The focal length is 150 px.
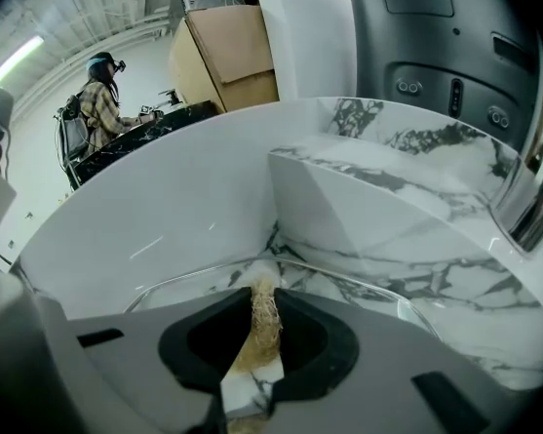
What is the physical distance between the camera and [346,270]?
128 mm

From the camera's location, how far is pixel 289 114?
121 millimetres

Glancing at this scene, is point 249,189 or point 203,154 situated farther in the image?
point 249,189

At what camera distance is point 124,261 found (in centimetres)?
8.2

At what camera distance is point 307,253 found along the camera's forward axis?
171 millimetres

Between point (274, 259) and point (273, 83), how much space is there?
1.847 feet

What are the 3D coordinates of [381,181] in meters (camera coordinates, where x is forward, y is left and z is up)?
(0.074, -0.064, 0.020)

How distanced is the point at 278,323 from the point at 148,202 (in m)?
0.12

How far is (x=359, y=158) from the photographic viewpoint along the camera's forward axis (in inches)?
3.85

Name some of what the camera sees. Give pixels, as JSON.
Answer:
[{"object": "glass pot lid", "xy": [373, 295]}]

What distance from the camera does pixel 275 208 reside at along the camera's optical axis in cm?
17.4

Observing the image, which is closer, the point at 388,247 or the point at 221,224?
the point at 388,247

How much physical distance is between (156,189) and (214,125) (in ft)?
0.20

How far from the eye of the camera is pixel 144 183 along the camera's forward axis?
74 millimetres

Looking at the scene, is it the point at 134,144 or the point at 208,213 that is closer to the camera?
the point at 208,213

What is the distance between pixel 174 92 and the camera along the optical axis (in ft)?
1.81

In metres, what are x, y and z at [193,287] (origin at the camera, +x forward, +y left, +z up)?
(0.150, 0.090, -0.083)

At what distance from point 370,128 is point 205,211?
0.551 ft
